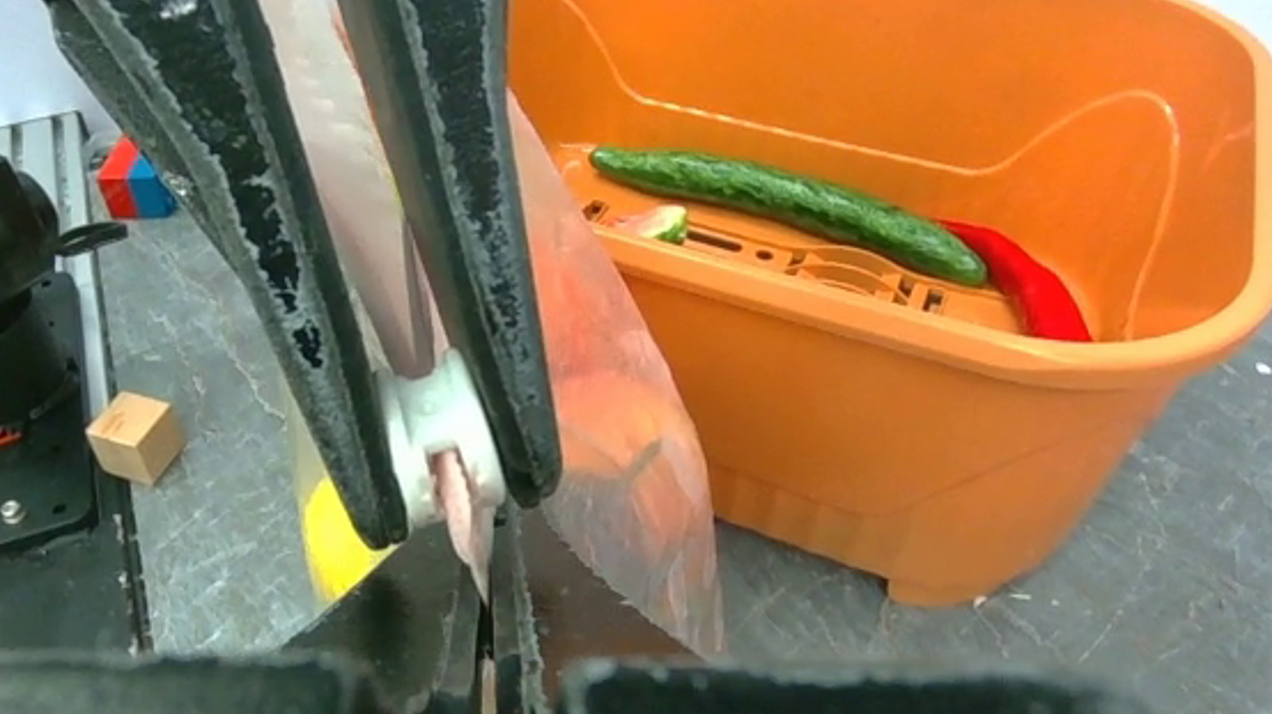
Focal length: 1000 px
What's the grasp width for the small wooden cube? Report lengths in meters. approximately 0.044 metres
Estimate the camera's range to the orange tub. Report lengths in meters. approximately 0.489 metres
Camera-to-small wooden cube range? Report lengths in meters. approximately 0.464 metres
